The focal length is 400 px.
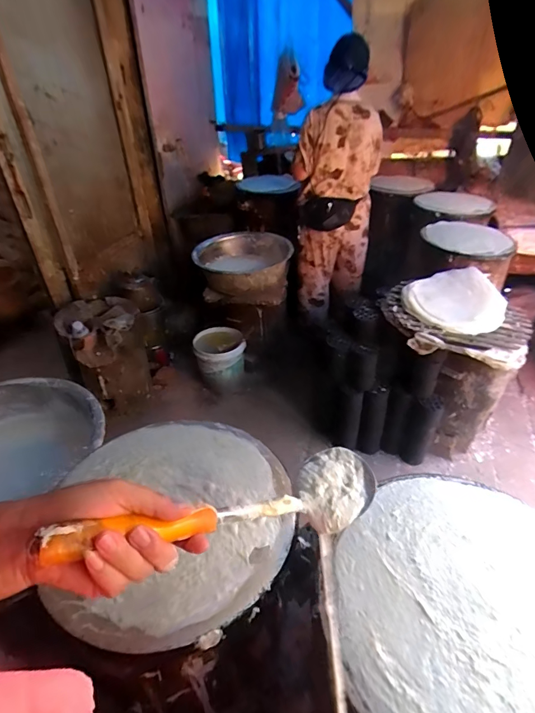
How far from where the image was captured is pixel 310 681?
2.338 ft

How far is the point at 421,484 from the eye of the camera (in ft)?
2.04

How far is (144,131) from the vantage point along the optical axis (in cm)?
244.1

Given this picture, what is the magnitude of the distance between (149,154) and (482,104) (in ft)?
6.63

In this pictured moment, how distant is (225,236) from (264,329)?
573 mm

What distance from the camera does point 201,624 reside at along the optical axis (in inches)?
18.82

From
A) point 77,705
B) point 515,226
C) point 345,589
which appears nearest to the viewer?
point 77,705

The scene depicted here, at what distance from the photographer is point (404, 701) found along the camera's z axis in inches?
16.06

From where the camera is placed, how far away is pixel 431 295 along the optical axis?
4.897 ft

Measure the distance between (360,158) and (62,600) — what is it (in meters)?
1.98

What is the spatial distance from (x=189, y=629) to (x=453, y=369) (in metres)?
1.26

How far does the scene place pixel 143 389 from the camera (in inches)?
81.48

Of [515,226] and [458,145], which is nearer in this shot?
[515,226]

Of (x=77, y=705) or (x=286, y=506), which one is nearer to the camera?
(x=77, y=705)

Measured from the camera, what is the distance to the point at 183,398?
209.5 centimetres

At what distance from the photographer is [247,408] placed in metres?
1.89

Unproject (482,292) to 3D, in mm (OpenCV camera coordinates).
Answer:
(796, -235, 1462)

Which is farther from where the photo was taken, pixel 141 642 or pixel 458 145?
pixel 458 145

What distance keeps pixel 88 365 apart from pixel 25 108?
0.99m

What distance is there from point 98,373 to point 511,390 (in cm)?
209.4

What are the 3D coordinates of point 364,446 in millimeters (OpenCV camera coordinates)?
(412, 386, 1688)

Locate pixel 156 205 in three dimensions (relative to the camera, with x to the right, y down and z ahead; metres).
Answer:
(-0.739, -1.007, 2.629)

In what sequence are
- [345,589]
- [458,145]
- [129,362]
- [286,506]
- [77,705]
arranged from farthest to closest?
[458,145] > [129,362] > [345,589] > [286,506] > [77,705]
